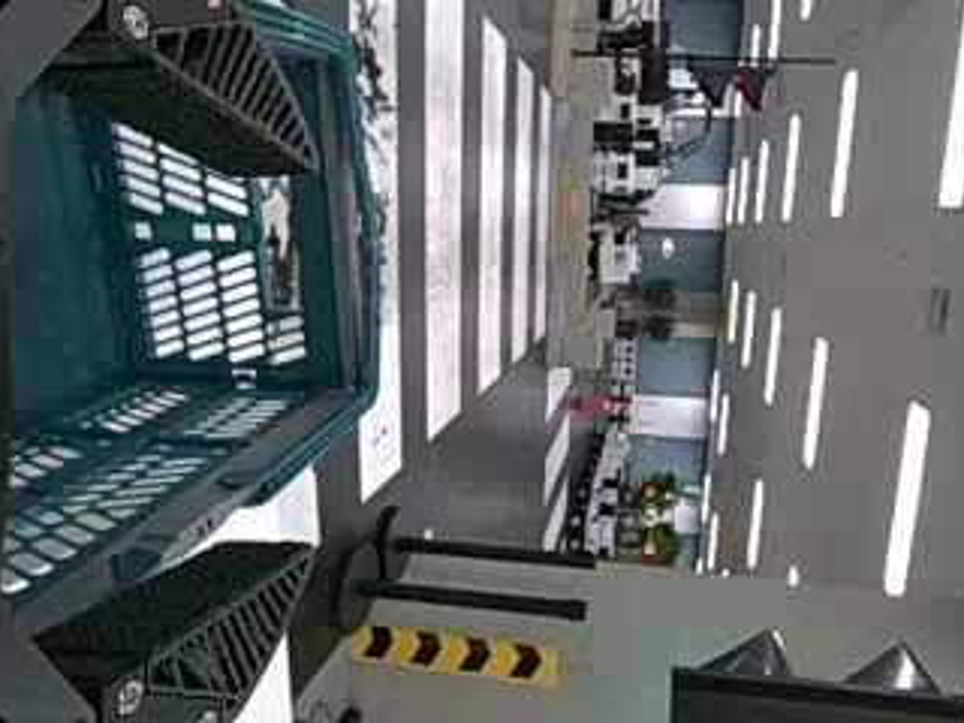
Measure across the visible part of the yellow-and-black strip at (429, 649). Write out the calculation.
Physical span ≈ 78.8 cm
Edges: (351, 638), (556, 669)
Span in pixels = √((556 - 351)² + (669 - 638)²) = 207 px
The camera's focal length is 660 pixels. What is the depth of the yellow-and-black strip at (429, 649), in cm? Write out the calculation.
Distance = focal length × physical span / span in pixels = 660 × 78.8 / 207 = 251.2 cm
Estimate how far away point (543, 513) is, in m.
7.032
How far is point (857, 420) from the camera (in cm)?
505.3
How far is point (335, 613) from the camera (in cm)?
232.2
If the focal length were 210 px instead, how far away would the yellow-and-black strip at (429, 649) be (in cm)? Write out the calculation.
Distance = focal length × physical span / span in pixels = 210 × 78.8 / 207 = 79.9 cm
